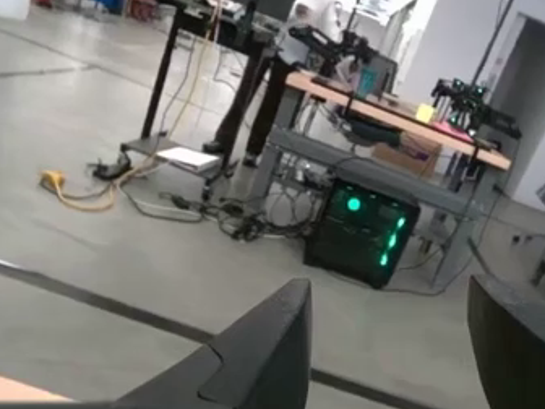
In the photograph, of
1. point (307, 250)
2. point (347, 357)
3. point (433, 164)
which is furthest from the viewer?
point (433, 164)

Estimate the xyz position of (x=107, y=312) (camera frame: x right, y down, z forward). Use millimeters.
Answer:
(-544, 363, 1845)

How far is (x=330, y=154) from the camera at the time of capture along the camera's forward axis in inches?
100.82

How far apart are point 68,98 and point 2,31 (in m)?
1.571

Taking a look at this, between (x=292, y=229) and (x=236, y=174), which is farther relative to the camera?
(x=236, y=174)

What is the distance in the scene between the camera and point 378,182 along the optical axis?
2471mm

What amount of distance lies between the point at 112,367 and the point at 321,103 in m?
1.768

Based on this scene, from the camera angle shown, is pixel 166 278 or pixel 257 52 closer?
pixel 166 278

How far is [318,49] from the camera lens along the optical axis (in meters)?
2.704

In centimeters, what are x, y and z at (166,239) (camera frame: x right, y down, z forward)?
(-46.5, 15.7, 244.0)

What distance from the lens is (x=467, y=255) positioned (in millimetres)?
3500

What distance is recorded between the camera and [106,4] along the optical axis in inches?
231.33

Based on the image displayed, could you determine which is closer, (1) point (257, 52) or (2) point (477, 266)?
(1) point (257, 52)

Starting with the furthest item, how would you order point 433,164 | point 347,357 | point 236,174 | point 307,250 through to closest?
point 236,174 > point 433,164 > point 307,250 > point 347,357

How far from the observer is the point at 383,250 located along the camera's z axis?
100.41 inches

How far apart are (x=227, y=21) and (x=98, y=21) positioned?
399.5 centimetres

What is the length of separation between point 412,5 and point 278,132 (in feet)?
8.850

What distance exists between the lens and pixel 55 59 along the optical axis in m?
4.625

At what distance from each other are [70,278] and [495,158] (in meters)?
1.864

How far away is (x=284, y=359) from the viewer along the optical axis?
0.253 ft

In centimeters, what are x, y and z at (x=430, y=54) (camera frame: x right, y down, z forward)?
(133.9, -126.6, 430.2)

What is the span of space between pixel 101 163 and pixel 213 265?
0.992m

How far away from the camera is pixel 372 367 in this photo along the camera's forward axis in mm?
1995
